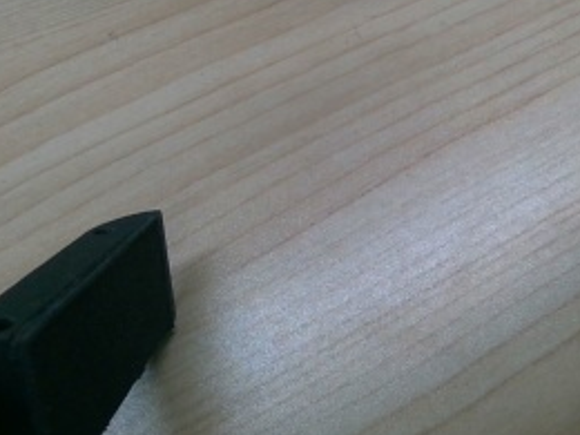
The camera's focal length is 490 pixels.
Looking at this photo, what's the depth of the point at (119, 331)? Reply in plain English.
Relative to the camera, the point at (119, 331) sits at a depth of 6 cm.
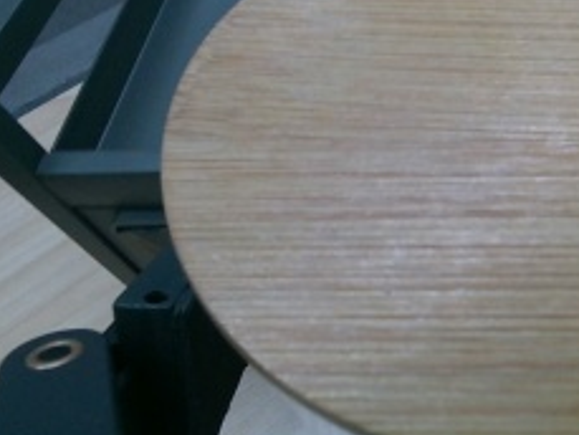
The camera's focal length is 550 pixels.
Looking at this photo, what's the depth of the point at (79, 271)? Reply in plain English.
Relative to the camera, the point at (79, 271) sits at a depth of 32 cm.
